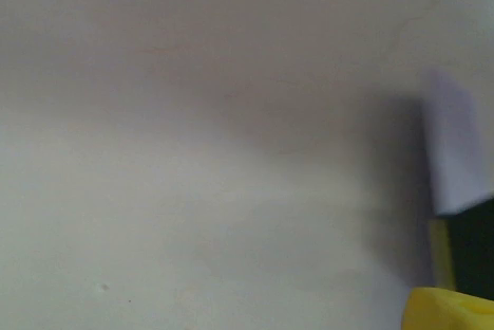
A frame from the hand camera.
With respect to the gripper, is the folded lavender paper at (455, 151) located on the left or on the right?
right
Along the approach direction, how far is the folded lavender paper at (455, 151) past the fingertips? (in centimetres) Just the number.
20.5
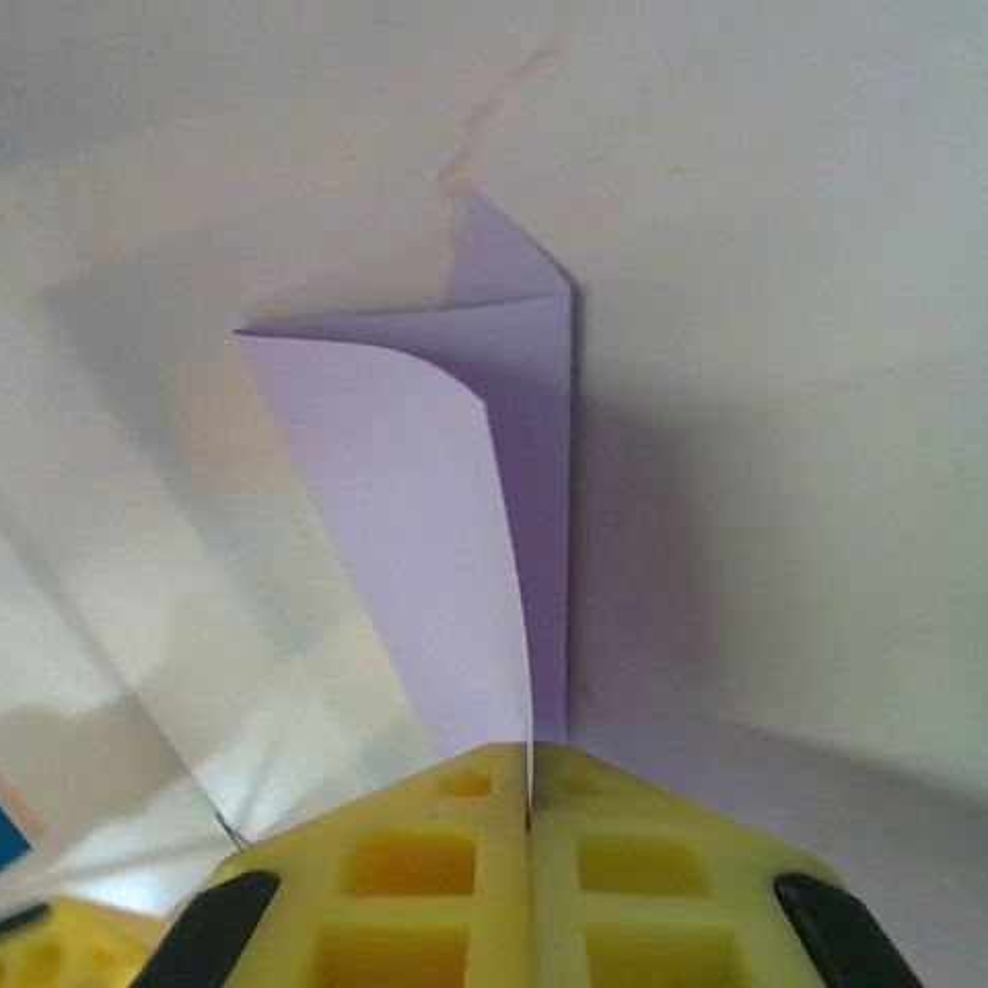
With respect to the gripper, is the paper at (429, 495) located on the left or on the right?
left
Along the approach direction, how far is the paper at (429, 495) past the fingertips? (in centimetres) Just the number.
4.1
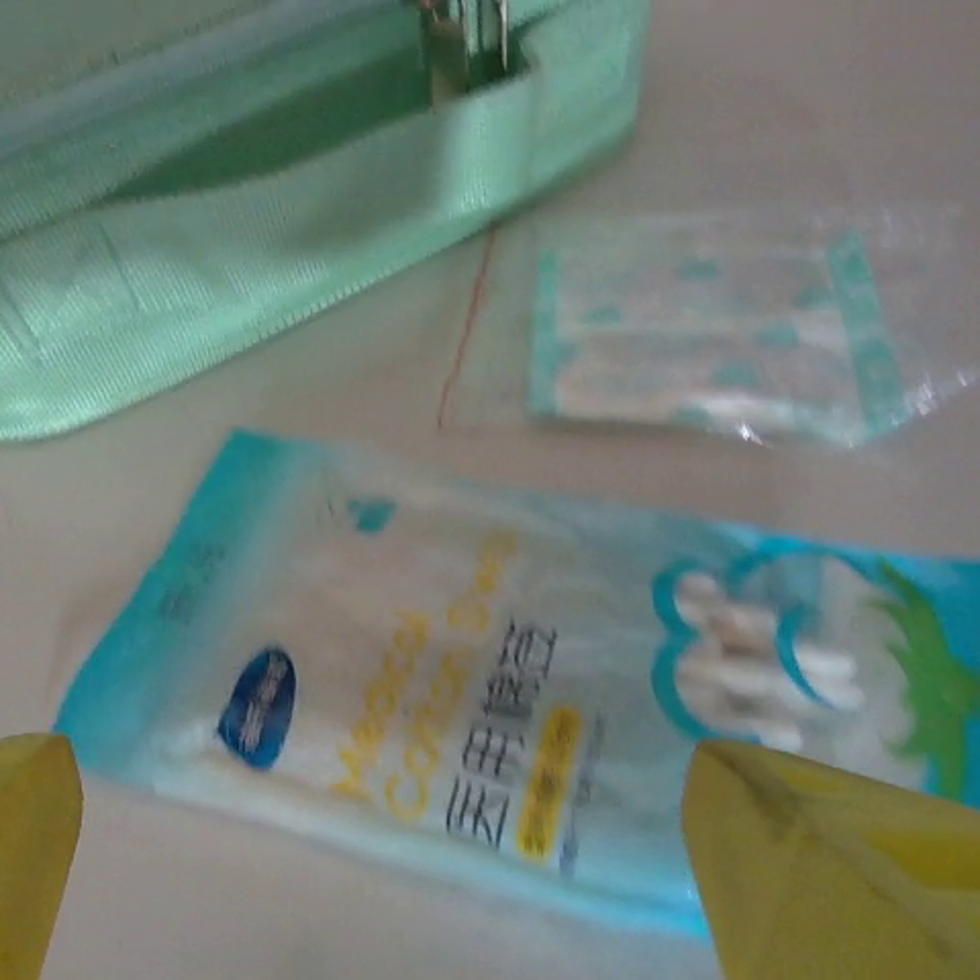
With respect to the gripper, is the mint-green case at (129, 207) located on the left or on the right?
left
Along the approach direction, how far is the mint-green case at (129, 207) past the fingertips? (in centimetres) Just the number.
11.8
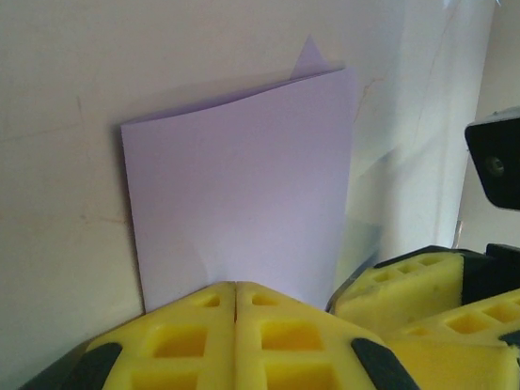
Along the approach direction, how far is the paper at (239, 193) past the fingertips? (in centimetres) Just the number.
1.3
